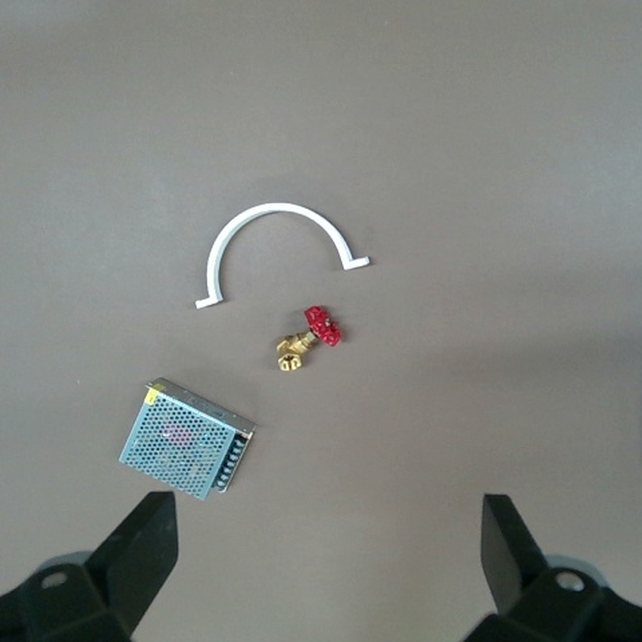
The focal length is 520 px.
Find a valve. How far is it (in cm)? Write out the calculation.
Location: (293, 347)
Edge pixels: (277, 354), (332, 320)
Size in pixels = sqrt((332 - 277)^2 + (354 - 320)^2) = 65 px
Actual size: about 7.4 cm
Distance = focal length * actual size / size in pixels = 520 * 7.4 / 65 = 59.2 cm
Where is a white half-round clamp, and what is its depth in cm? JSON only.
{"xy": [213, 270], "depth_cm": 58.4}
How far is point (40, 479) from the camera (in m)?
0.644
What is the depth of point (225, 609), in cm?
66.3
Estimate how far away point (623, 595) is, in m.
0.642
